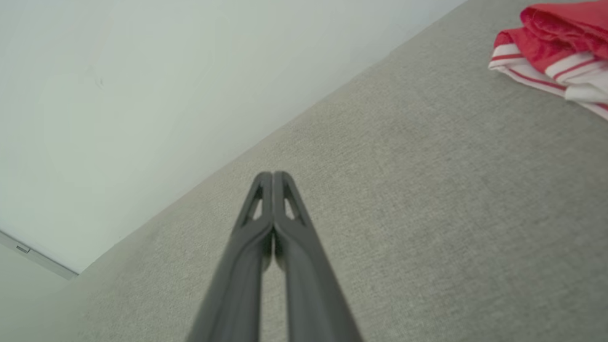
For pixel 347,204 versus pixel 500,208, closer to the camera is pixel 500,208.
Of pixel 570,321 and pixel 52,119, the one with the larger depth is pixel 52,119.
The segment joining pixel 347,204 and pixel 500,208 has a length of 107mm.
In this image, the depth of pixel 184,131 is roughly 672mm.
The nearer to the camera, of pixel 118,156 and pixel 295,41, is pixel 295,41.
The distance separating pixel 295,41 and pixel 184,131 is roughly 319mm.
